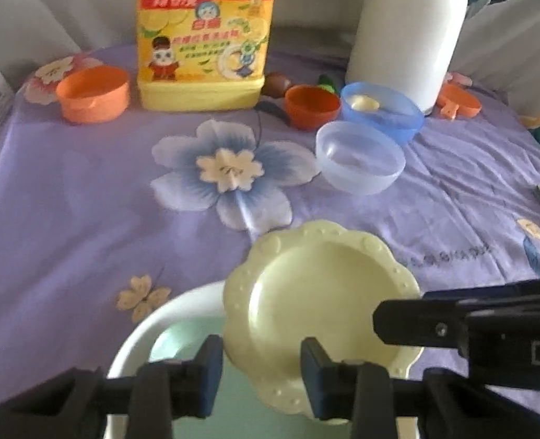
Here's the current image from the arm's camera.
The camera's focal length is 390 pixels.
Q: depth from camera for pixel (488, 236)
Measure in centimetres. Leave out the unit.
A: 36.7
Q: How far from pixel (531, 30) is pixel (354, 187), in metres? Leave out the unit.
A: 0.594
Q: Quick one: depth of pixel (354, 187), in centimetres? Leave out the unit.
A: 36.0
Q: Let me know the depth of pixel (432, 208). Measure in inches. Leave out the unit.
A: 15.2
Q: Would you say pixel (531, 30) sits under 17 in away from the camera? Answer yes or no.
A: no
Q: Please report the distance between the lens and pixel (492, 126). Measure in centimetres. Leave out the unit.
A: 56.3
